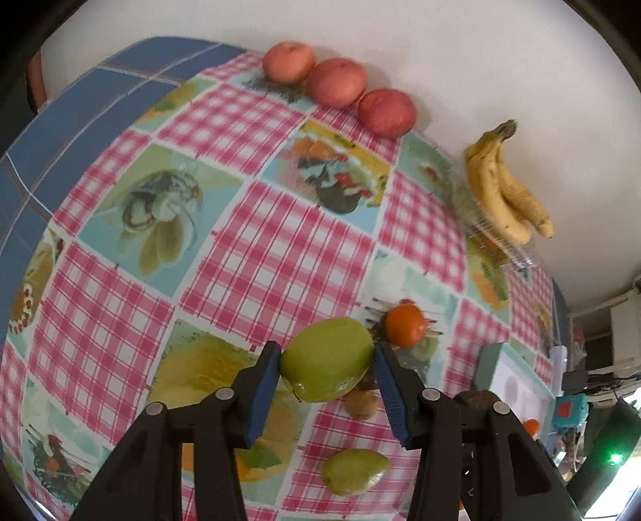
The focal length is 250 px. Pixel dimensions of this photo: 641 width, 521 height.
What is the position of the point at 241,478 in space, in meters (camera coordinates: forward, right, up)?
(0.127, -0.059, -0.140)

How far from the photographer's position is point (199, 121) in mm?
187

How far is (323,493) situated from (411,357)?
5.63 inches

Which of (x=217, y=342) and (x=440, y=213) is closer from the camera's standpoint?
(x=217, y=342)

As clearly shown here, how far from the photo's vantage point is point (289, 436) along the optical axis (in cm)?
15.1

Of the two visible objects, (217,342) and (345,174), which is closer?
(217,342)

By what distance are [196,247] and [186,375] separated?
0.301 ft

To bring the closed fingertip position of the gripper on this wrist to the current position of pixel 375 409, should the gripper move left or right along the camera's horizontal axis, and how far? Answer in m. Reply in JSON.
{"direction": "right", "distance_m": 0.039}

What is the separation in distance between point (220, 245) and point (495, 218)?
292 mm

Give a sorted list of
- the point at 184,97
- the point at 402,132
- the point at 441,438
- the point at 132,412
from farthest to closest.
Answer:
the point at 402,132, the point at 184,97, the point at 132,412, the point at 441,438

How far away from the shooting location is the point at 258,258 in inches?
7.04

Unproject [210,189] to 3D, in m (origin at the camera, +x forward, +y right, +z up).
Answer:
(0.177, -0.094, 0.076)

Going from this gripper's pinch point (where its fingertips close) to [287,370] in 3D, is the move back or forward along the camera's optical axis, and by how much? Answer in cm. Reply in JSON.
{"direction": "back", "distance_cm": 2.9}

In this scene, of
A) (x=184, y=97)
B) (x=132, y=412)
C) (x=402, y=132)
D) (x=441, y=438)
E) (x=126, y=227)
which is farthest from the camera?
(x=402, y=132)

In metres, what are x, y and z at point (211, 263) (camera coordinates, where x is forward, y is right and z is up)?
(0.165, -0.081, 0.014)

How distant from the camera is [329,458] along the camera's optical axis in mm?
155

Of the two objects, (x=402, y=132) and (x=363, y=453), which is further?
(x=402, y=132)

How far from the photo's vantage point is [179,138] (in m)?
0.176

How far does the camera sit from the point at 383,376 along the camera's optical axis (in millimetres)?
94

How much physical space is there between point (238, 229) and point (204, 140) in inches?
4.09

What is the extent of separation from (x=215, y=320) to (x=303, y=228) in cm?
10.0

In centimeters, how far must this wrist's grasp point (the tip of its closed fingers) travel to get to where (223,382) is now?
7.7

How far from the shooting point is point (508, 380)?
252 mm

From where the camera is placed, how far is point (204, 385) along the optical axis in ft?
0.461

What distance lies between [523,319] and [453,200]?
8.87 inches

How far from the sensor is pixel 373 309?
0.669ft

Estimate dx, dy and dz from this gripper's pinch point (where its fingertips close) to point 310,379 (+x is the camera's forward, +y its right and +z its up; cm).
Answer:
(-3.4, -0.6, -0.6)
